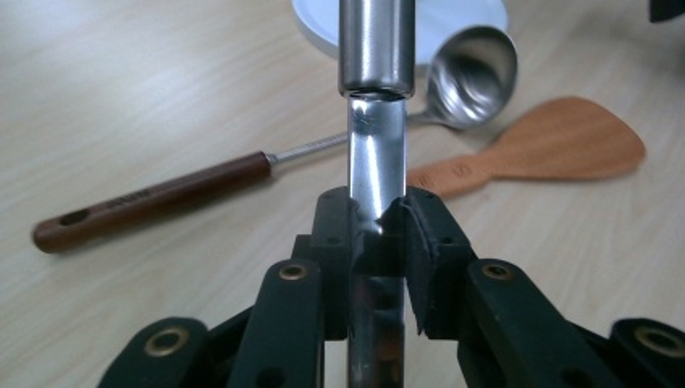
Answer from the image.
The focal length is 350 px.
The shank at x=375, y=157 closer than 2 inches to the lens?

no

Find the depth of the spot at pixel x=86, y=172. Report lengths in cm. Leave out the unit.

21.8

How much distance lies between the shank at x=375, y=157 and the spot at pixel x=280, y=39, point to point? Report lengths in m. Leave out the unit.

0.249

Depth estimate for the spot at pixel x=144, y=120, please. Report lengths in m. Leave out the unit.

0.245

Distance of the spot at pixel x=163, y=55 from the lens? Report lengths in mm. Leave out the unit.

286

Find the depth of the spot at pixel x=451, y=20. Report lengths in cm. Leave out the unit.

32.1

